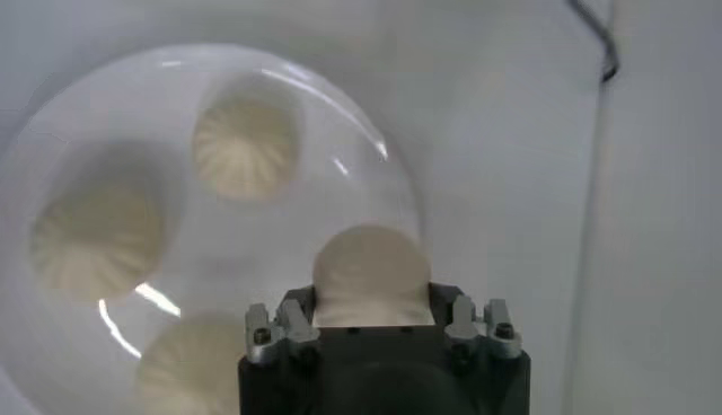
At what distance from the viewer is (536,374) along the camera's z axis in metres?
0.37

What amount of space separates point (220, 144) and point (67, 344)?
0.18 metres

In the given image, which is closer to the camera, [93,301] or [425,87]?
[93,301]

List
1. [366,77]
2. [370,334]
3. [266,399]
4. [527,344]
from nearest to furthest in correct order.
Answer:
[266,399] < [370,334] < [366,77] < [527,344]

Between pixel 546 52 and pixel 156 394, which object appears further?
pixel 546 52

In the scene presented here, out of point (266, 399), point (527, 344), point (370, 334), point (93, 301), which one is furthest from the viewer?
point (527, 344)

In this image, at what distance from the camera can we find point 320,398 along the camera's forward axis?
12.8cm

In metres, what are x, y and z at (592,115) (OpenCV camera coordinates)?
(0.246, -0.106, 0.396)

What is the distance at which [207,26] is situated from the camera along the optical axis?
302mm

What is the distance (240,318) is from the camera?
0.987ft

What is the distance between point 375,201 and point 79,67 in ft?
0.82

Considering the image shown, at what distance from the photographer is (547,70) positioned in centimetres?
38.3

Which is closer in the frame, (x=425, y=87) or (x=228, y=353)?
(x=228, y=353)

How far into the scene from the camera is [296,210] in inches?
12.34

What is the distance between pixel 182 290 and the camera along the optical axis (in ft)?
0.95

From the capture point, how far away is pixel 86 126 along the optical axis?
265mm

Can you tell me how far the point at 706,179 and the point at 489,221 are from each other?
0.29 metres

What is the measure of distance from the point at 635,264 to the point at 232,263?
16.49 inches

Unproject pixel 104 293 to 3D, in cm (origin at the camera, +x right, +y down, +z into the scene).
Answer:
(-17.6, 5.4, 25.0)

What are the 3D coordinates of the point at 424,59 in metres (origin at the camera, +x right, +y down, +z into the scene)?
(0.058, -0.146, 0.349)

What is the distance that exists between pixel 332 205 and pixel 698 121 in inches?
17.61

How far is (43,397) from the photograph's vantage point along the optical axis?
256 millimetres

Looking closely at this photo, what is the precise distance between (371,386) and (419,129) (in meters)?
0.26
